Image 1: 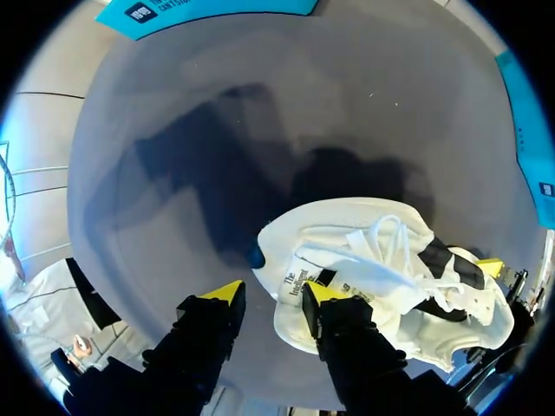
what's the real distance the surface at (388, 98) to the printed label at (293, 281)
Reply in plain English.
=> It's about 0.182 meters.
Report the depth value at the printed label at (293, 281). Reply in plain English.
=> It's 0.108 meters away.
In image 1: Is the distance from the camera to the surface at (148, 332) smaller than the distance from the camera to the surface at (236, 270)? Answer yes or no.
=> No
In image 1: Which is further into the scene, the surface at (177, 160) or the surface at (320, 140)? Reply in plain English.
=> That's the surface at (177, 160).
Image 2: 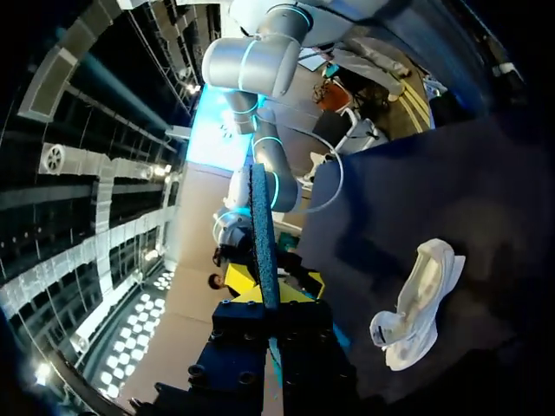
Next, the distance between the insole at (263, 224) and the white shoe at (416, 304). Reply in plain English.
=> Around 0.323 meters, point to point.
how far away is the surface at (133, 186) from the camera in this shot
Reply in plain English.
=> Around 4.020 meters.
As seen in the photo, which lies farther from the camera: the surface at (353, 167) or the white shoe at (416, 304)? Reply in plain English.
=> The surface at (353, 167) sits farther back.
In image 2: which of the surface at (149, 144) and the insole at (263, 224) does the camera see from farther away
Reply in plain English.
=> The more distant is the surface at (149, 144).
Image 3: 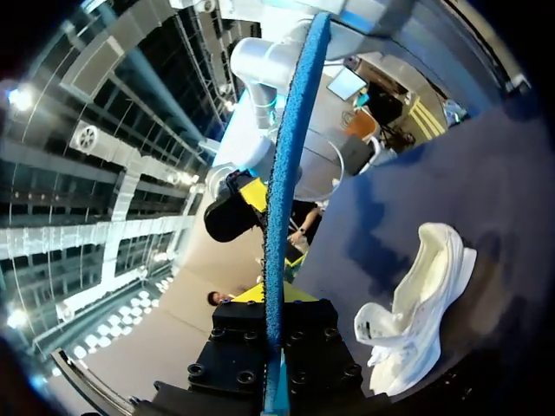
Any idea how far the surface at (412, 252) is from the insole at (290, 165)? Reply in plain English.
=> About 0.405 meters.
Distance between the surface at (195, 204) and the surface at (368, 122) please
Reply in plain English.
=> Around 6.320 meters.
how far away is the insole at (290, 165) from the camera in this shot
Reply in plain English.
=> That's 0.056 meters.
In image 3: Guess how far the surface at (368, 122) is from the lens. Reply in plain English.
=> Looks like 1.513 meters.
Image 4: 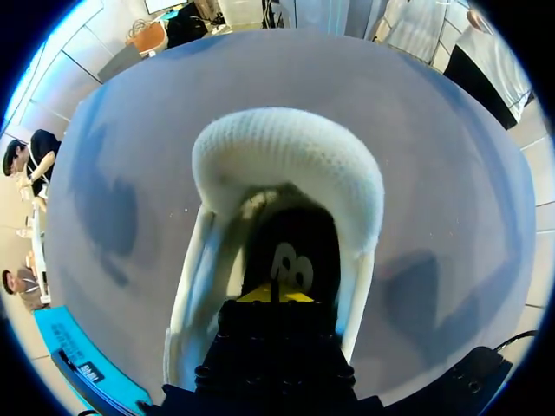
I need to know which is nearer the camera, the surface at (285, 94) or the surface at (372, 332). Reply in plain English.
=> the surface at (372, 332)
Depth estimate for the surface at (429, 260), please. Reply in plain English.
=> Maybe 0.127 meters.
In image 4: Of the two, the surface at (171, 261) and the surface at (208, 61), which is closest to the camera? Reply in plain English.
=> It's the surface at (171, 261).
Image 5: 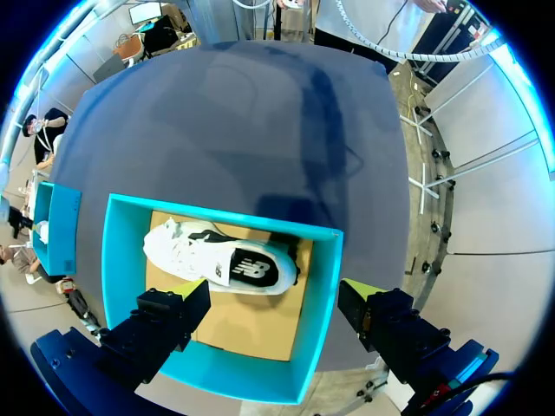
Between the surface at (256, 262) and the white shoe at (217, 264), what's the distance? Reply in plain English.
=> approx 0.079 meters
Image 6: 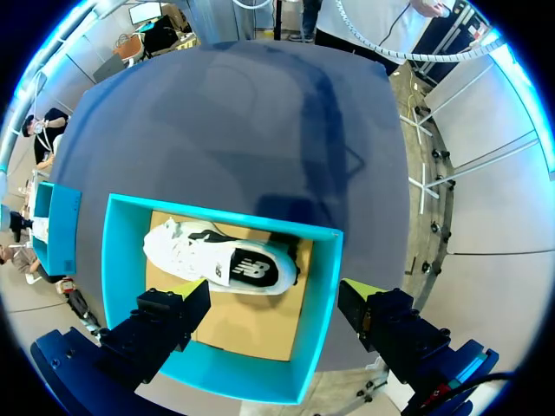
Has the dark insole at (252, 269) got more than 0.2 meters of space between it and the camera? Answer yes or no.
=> Yes
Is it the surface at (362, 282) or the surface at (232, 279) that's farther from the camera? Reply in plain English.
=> The surface at (362, 282) is further.
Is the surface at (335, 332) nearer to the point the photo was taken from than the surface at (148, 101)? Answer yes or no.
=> Yes
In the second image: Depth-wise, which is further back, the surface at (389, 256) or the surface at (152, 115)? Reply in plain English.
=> The surface at (152, 115) lies farther out.
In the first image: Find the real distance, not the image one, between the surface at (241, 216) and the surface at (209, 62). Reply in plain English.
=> approx 0.183 meters
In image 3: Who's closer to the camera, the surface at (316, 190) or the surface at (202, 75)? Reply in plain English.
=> The surface at (316, 190).
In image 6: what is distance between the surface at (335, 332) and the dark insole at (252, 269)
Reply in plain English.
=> It comes to 0.232 meters.
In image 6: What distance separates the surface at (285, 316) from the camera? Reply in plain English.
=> That's 0.323 meters.
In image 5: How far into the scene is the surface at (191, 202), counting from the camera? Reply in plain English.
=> Looks like 0.358 meters.
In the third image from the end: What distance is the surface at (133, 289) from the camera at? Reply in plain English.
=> It's about 0.153 meters away.
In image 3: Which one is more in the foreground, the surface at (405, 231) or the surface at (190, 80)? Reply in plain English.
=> Looks like the surface at (405, 231).
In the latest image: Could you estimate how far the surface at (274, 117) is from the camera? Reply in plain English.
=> 0.387 meters, roughly.
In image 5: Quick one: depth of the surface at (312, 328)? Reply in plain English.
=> The camera is 0.230 meters from the surface at (312, 328).
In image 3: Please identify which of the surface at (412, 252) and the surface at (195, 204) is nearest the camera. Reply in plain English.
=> The surface at (412, 252), by the look of it.
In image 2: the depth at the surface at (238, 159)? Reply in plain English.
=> Close to 1.826 meters.
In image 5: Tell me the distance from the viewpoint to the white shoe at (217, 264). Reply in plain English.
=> I'd estimate 0.236 meters.
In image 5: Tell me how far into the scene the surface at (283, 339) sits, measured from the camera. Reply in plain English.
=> Depth: 0.314 meters.
